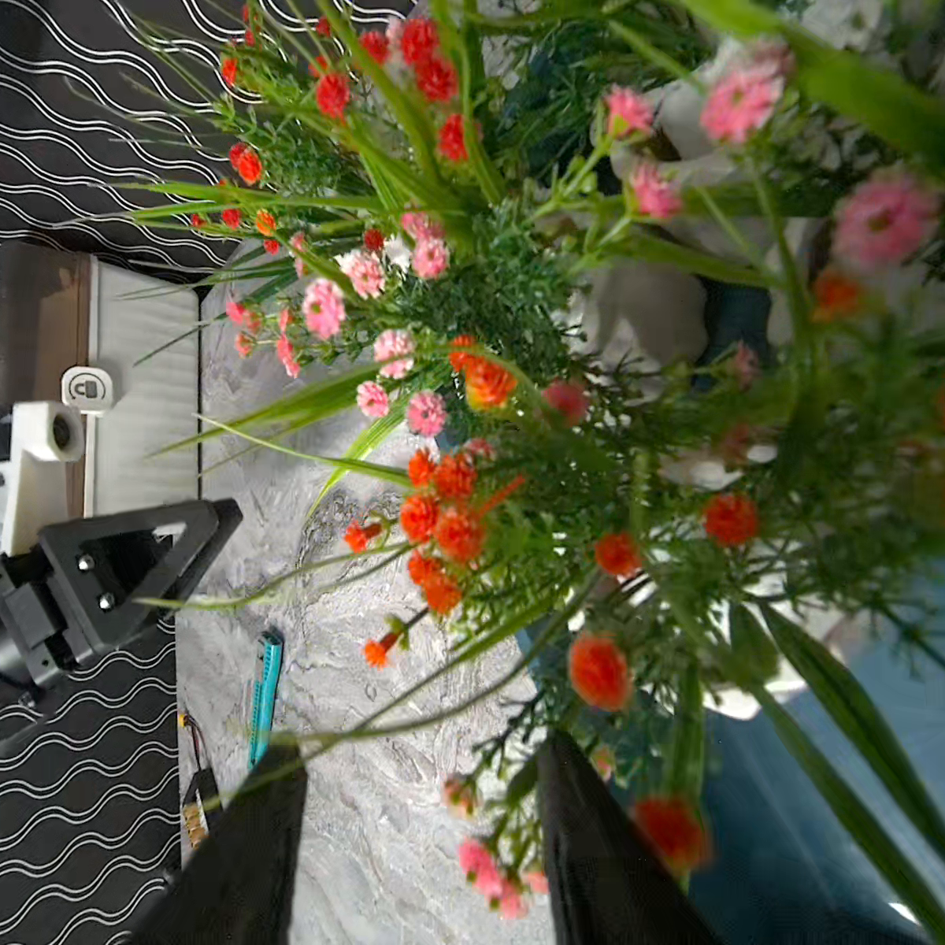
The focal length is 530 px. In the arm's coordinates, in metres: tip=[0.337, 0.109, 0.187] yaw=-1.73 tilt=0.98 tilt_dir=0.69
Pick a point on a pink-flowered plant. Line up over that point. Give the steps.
Pink-flowered plant: pixel (890, 211)
Going straight down, the gripper lands at: (754, 640)
Error right in the image ≈ 0.066 m
Error up in the image ≈ 0.080 m
Image right, in the arm's axes = (cos(yaw), sin(yaw)) = (cos(-1.73), sin(-1.73)) = (-0.159, -0.987)
Image up, in the arm's axes = (-sin(yaw), cos(yaw)) = (0.987, -0.159)
Move = error right · image right + error up · image up = 0.066 · (-0.159, -0.987) + 0.080 · (0.987, -0.159) = (0.068, -0.078) m
New position = tip + move = (0.337, 0.109) + (0.068, -0.078) = (0.405, 0.031) m
Distance to move = √(0.068² + (-0.078)²) = 0.103 m
Lined up before the move (within 0.02 m)? 0.103 ≥ 0.02, so no
